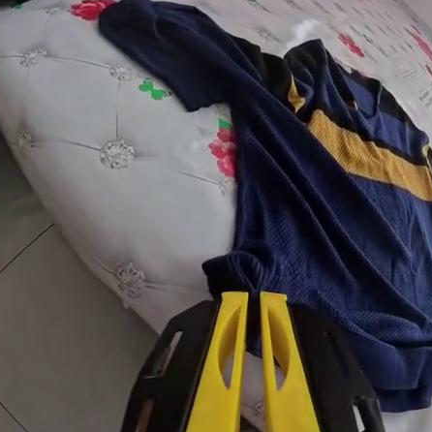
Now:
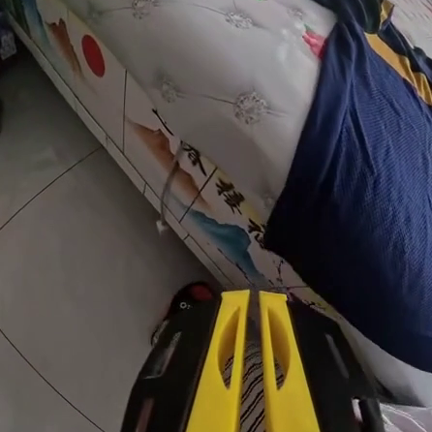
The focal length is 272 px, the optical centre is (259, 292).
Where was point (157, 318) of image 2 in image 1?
[130, 379]
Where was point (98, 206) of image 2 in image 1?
[73, 269]
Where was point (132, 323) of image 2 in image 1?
[109, 383]
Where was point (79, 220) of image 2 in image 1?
[56, 283]
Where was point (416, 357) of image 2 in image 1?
out of view
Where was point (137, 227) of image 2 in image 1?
[111, 289]
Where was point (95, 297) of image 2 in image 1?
[73, 359]
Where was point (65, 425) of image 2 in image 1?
out of view
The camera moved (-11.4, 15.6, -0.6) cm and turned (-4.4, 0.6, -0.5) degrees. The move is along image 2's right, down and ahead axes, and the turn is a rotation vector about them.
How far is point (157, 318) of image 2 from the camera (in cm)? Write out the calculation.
Match in image 1: (130, 379)
Lens distortion: too large to triangulate
Depth by eye ~ 95.5 cm
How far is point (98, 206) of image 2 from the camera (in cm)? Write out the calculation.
Match in image 1: (73, 269)
Lens distortion: too large to triangulate
Depth by eye ~ 88.1 cm
